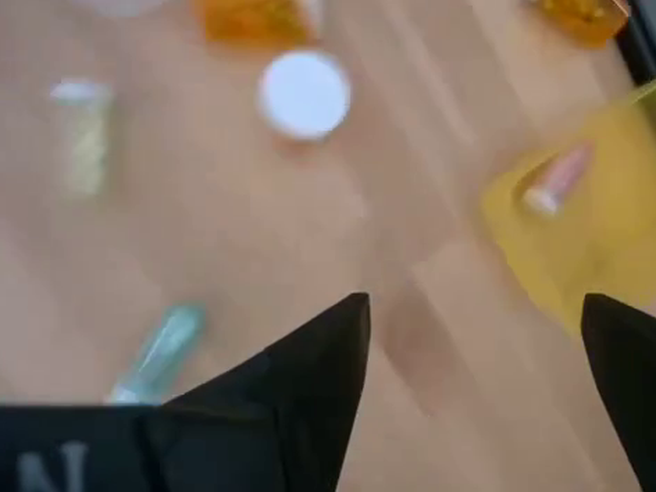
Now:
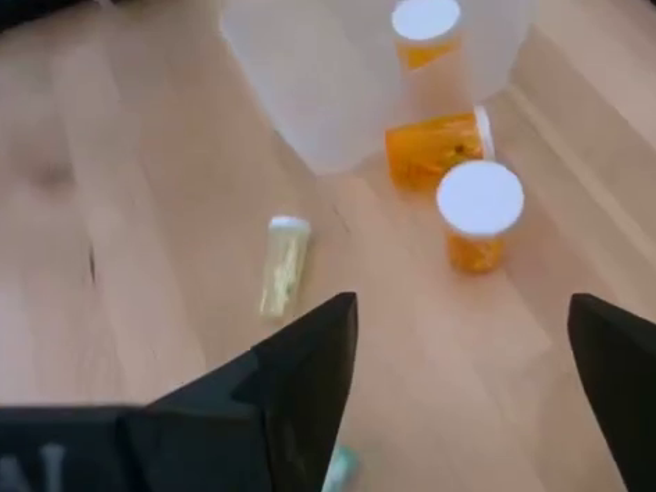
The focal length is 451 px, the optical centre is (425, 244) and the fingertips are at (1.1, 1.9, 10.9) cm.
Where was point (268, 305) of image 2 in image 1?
[79, 182]
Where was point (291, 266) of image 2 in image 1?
[98, 137]
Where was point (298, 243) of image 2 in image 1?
[101, 111]
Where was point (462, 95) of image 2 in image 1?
out of view
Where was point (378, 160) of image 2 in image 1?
out of view
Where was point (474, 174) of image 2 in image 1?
[300, 69]
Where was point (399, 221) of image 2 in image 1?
[215, 82]
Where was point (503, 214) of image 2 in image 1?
[330, 116]
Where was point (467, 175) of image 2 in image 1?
[294, 69]
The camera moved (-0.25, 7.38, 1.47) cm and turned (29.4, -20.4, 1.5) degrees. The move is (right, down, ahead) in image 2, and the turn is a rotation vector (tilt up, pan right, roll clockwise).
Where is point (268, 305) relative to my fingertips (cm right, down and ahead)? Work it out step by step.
In image 1: (79, 182)
Lens distortion: small
With the camera's turn undone = (79, 182) rotated by (-29.4, 20.4, -1.5) degrees = (277, 421)
Disparity in y = 421 - 305 = 116 px
Pixels from centre = 421 - 244 = 177 px
Depth = (focal length * move down - pixels from centre * move ahead) / disparity = (451 * 7.38 - 177 * 1.47) / 116 = (3328.38 - 260.19) / 116 = 3068.19 / 116 = 26.4 cm
Right of the camera = (x - centre x) * depth / focal length = (268 - 425) * 26.4 / 451 = -9.2 cm
Down from the camera = (y - centre y) * depth / focal length = (305 - 244) * 26.4 / 451 = 3.6 cm
From the fingertips = (right, down, depth) - fingertips = (-9.2, 3.6, 26.4) - (1.1, 1.9, 10.9) = (-10.3, 1.7, 15.5) cm
Would the fingertips close on that exact spot? no
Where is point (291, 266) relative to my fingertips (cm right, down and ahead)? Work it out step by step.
In image 1: (98, 137)
Lens distortion: small
With the camera's turn undone = (98, 137) rotated by (-29.4, 20.4, -1.5) degrees = (299, 380)
Disparity in y = 380 - 266 = 114 px
Pixels from centre = 380 - 244 = 136 px
Depth = (focal length * move down - pixels from centre * move ahead) / disparity = (451 * 7.38 - 136 * 1.47) / 114 = (3328.38 - 199.92) / 114 = 3128.46 / 114 = 27.4 cm
Right of the camera = (x - centre x) * depth / focal length = (291 - 425) * 27.4 / 451 = -8.1 cm
Down from the camera = (y - centre y) * depth / focal length = (266 - 244) * 27.4 / 451 = 1.3 cm
From the fingertips = (right, down, depth) - fingertips = (-8.1, 1.3, 27.4) - (1.1, 1.9, 10.9) = (-9.2, -0.6, 16.5) cm
Would the fingertips close on that exact spot? no
